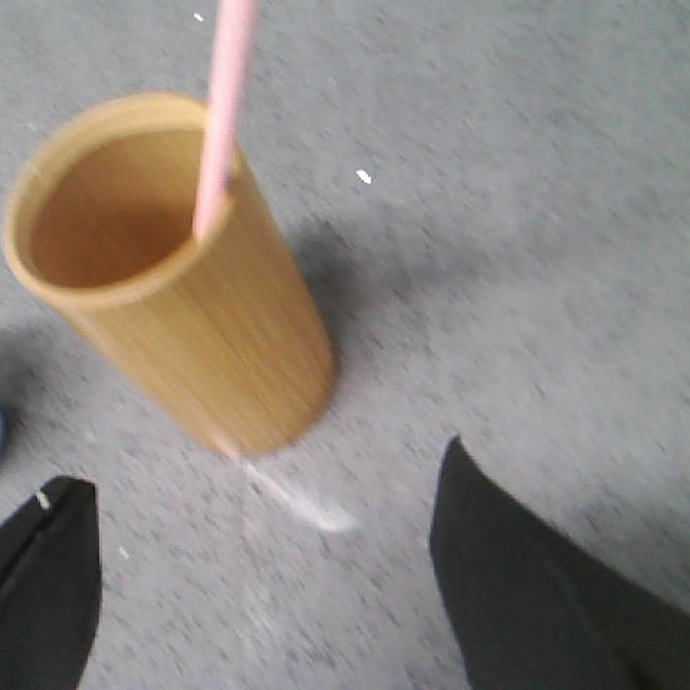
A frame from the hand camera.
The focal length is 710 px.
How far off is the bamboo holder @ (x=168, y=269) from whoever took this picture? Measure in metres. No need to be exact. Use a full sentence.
The z-distance from the camera to the bamboo holder @ (x=168, y=269) is 0.20 metres.
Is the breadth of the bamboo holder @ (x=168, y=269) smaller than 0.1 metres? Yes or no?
Yes.
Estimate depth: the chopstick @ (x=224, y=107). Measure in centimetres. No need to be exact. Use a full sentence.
The chopstick @ (x=224, y=107) has a depth from the camera of 18 centimetres.
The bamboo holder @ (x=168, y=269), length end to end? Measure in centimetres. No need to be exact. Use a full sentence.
Measured end to end, the bamboo holder @ (x=168, y=269) is approximately 15 centimetres.
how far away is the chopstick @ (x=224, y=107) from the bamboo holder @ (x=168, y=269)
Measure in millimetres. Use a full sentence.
The Euclidean distance from the bamboo holder @ (x=168, y=269) to the chopstick @ (x=224, y=107) measures 47 millimetres.
